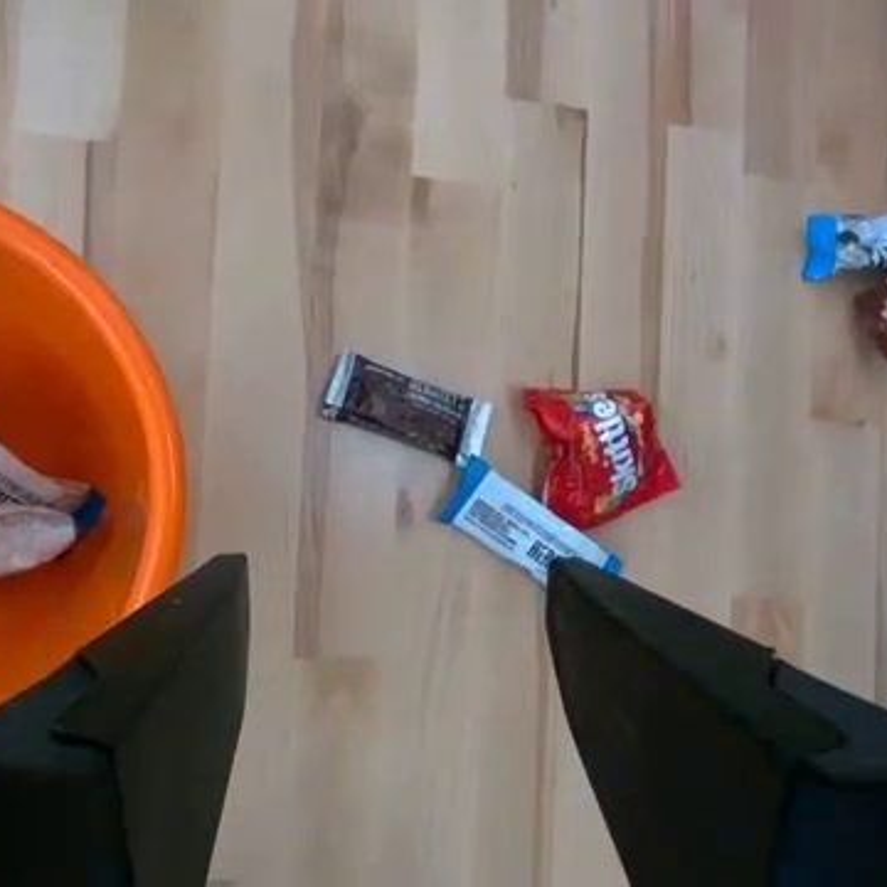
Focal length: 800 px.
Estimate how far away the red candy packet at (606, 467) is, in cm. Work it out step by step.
True span ≈ 5.9 cm
Edges: (593, 393), (615, 516)
Span in pixels = √((615 - 593)² + (516 - 393)²) = 125 px
Distance from the camera = focal length · true span / span in pixels = 800 · 5.9 / 125 = 37.8 cm
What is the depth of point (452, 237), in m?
0.372
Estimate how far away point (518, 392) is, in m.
0.376
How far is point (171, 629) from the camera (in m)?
0.081
